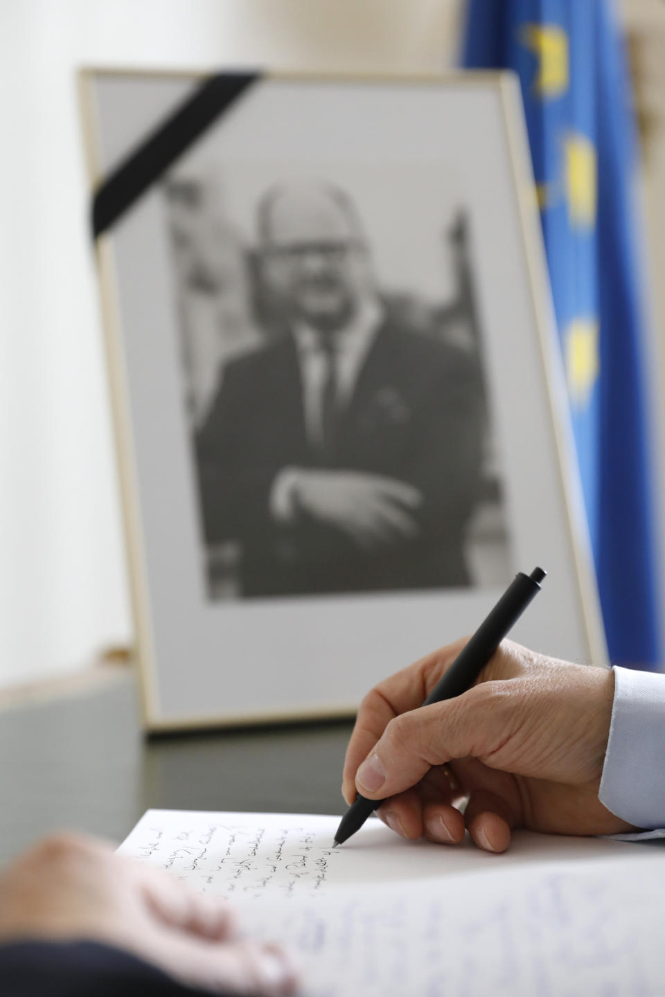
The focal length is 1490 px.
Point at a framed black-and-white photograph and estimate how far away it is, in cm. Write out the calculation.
Pixel: (327, 380)
Edge pixels: (297, 81), (357, 704)
Size in pixels = √((357 - 297)² + (704 - 81)²) = 626 px
Physical size ≈ 36.4 cm
Distance = focal length · physical size / size in pixels = 1490 · 36.4 / 626 = 86.6 cm
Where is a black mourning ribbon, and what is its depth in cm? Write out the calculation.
Pixel: (165, 147)
Edge pixels: (92, 220), (258, 73)
Size in pixels = √((258 - 92)² + (220 - 73)²) = 222 px
Physical size ≈ 13.1 cm
Distance = focal length · physical size / size in pixels = 1490 · 13.1 / 222 = 87.9 cm
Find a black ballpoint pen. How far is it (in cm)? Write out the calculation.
Pixel: (460, 673)
Edge pixels: (333, 847), (540, 568)
Size in pixels = √((540 - 333)² + (847 - 568)²) = 347 px
Physical size ≈ 14.2 cm
Distance = focal length · physical size / size in pixels = 1490 · 14.2 / 347 = 61.0 cm
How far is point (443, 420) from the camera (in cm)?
88.1
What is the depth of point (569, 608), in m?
0.863
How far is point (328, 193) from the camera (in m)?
0.898
